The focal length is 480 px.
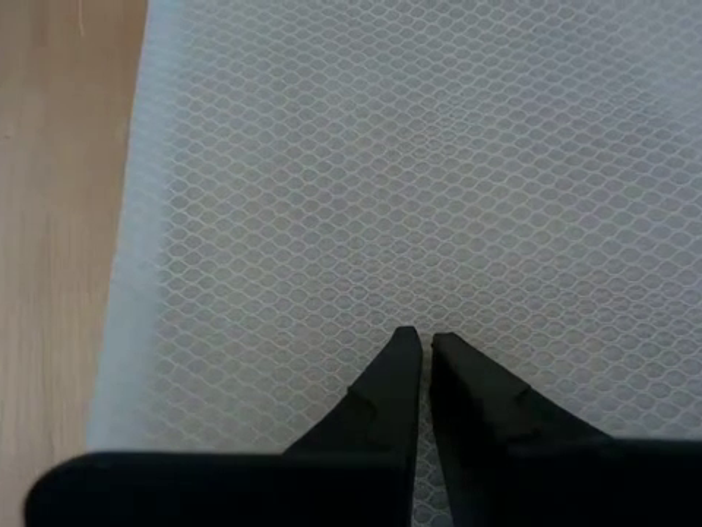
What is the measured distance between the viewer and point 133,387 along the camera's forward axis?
113 millimetres

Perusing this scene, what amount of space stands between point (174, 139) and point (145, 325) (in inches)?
1.96

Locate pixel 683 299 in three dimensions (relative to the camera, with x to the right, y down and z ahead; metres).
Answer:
(0.077, 0.008, 0.105)

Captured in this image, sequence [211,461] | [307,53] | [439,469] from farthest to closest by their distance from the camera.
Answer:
1. [307,53]
2. [439,469]
3. [211,461]

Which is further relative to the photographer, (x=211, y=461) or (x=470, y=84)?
(x=470, y=84)

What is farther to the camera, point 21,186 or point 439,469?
point 21,186

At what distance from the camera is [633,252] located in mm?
109

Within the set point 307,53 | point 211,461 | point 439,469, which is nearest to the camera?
point 211,461

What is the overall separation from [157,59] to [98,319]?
0.243ft

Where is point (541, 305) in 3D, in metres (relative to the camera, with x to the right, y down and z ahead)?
(0.045, 0.010, 0.109)

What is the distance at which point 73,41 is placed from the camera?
5.61 inches

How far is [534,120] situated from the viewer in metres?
0.119

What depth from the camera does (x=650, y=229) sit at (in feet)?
0.360

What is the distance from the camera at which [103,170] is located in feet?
0.424

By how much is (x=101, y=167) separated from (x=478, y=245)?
102 millimetres

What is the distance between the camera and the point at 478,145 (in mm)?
119

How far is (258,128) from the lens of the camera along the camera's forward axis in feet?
0.416

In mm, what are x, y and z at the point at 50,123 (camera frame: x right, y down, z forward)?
(-84, -39, 135)

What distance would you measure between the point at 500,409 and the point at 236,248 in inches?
3.06

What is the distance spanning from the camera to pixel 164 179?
126mm

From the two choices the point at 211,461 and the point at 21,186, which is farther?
the point at 21,186

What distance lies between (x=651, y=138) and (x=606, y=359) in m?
0.057

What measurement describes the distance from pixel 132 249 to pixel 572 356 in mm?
110
